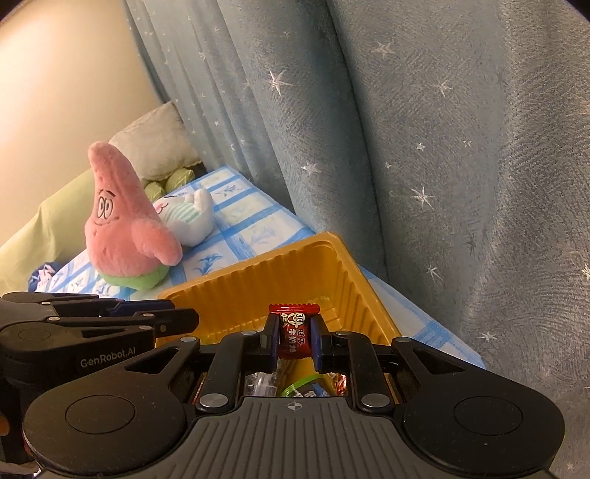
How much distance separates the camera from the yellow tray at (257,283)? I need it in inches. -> Roughly 11.6 inches from the viewpoint.
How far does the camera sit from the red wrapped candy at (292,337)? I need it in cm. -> Roughly 12.9 centimeters.
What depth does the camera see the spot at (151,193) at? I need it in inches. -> Somewhere near 41.7 inches.
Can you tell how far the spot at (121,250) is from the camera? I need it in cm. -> Roughly 33.9 centimeters.
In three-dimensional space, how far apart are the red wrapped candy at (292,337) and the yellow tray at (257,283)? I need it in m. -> About 0.170 meters, straight-line.
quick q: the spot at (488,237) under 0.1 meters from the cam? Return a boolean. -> False
